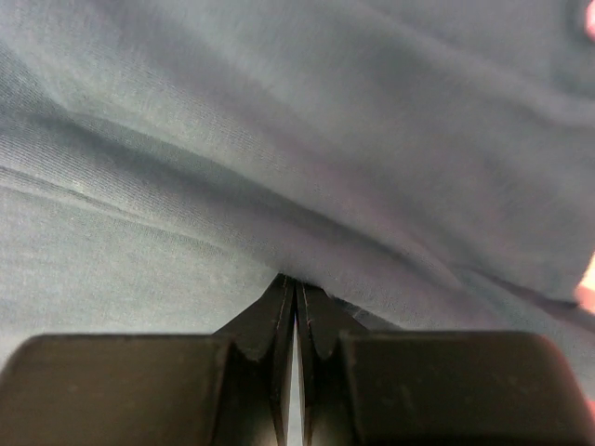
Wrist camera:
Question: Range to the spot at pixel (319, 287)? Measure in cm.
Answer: 11.6cm

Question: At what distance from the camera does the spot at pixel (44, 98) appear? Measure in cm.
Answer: 10.6cm

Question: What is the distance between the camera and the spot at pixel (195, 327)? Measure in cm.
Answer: 15.0cm

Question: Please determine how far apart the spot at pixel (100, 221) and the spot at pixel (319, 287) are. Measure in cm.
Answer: 8.2cm

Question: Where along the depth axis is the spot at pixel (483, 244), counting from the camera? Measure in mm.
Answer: 141mm

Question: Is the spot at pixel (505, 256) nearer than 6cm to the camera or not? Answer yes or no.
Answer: no

